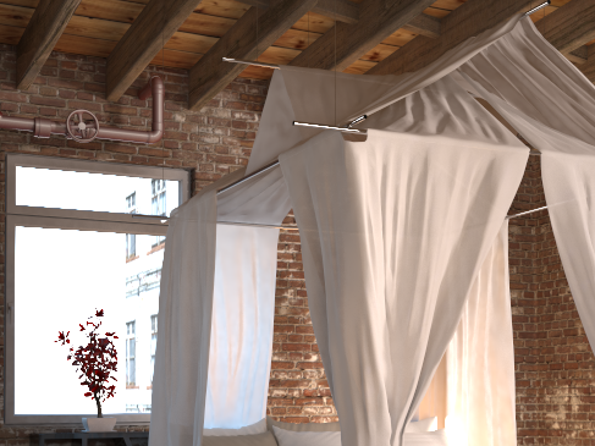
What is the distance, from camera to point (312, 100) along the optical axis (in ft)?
16.9

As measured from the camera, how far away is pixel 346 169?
4233mm

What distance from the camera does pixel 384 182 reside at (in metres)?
4.30

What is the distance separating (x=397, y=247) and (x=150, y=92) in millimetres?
3581

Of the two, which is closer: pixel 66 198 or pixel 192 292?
pixel 192 292

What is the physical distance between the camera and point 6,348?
7.09 m

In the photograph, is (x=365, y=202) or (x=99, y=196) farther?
(x=99, y=196)

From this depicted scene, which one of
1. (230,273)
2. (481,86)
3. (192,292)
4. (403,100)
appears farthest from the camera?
(230,273)

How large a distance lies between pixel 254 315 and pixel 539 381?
3.27 m

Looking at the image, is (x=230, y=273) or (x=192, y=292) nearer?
(x=192, y=292)

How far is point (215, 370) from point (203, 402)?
2.76 feet

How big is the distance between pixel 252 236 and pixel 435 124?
2017 millimetres

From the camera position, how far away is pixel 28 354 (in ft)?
23.5

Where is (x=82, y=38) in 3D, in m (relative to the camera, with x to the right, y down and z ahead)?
(-1.39, -1.17, 7.25)

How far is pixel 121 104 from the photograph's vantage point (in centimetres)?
761

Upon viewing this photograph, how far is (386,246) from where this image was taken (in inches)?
168

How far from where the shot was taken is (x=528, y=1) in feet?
20.2

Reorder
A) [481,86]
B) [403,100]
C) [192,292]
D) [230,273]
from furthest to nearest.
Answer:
[230,273], [192,292], [481,86], [403,100]

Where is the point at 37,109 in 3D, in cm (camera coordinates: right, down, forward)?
(-171, -73, 736)

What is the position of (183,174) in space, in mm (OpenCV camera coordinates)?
(-802, -334, 7792)

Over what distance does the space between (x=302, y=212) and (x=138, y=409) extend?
129 inches

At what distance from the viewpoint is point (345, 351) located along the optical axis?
4193 mm

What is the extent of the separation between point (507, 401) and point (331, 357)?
2295mm
